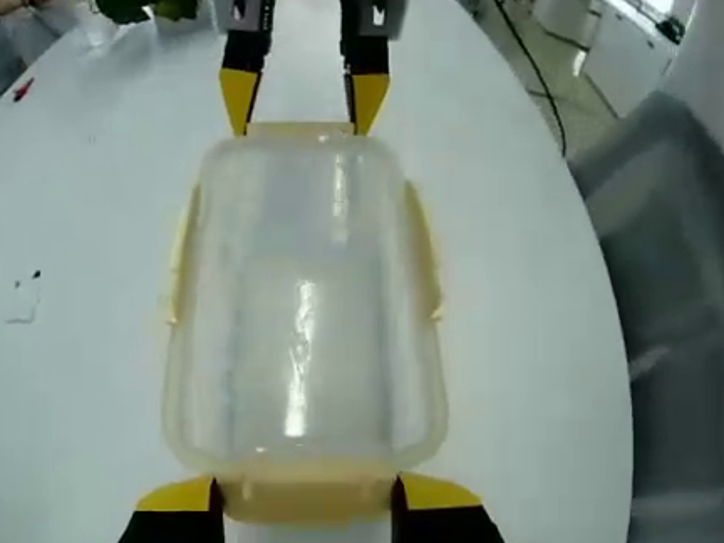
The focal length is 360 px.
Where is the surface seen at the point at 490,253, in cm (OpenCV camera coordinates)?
(11.3, -1.7, 29.9)

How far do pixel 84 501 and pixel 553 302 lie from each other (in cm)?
42.5

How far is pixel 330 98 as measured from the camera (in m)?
0.391

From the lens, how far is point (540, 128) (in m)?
0.406

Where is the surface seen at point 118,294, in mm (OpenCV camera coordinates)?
(-207, 15, 253)

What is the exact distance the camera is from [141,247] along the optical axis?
27.6 cm

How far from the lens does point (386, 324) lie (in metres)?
0.206

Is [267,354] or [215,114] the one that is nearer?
[267,354]

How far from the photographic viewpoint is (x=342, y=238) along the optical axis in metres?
0.216

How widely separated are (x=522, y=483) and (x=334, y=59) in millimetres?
531

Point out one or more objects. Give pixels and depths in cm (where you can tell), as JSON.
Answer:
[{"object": "clear box", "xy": [305, 319]}, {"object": "white round bench", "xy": [12, 411], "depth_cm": 18.5}, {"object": "small pale scrap", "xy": [20, 297], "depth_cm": 24.0}]

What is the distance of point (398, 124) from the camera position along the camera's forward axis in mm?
373

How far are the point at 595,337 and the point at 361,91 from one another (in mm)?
278

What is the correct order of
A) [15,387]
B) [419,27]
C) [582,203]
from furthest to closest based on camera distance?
1. [419,27]
2. [582,203]
3. [15,387]

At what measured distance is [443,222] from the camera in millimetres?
310

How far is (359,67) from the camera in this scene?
0.172 meters

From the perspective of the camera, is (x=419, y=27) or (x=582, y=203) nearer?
(x=582, y=203)

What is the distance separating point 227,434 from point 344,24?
0.758 ft
